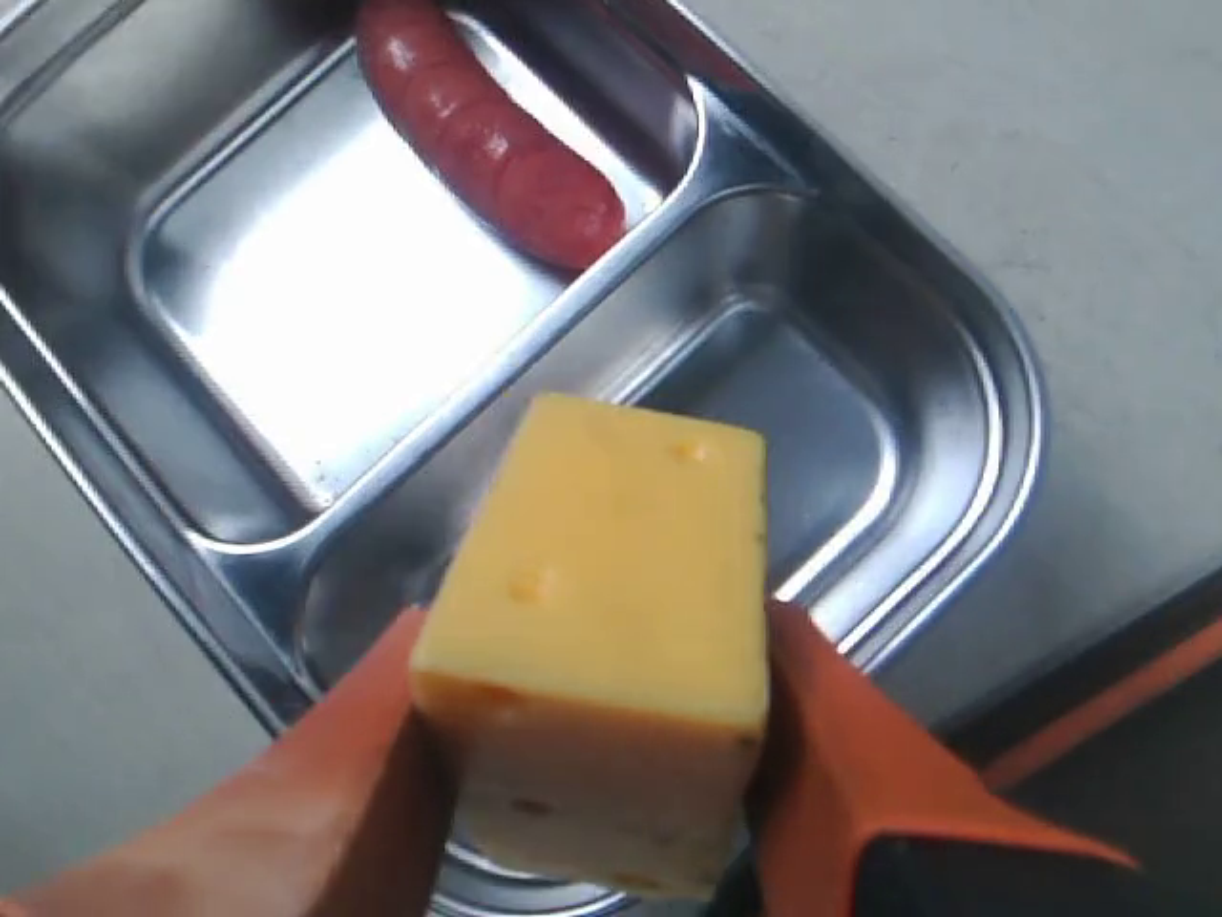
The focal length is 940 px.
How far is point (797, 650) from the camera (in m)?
0.101
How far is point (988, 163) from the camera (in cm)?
24.0
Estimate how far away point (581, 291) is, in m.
0.190
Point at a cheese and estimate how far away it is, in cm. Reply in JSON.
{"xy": [611, 554], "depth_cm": 9.8}
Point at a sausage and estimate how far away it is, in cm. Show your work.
Position in the image: (487, 134)
Edges: (437, 174), (512, 101)
Size in the image = sqrt((512 - 437)**2 + (174 - 101)**2) = 105 px
Actual size ~ 2.6 cm
Distance = focal length * actual size / size in the image = 940 * 2.6 / 105 = 23.3 cm
